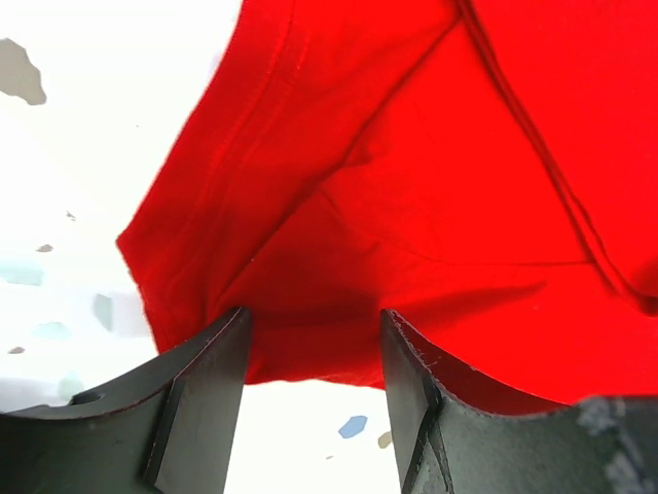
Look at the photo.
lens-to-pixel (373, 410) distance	18.4 centimeters.
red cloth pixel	(411, 185)
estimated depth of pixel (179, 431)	7.8 centimeters.
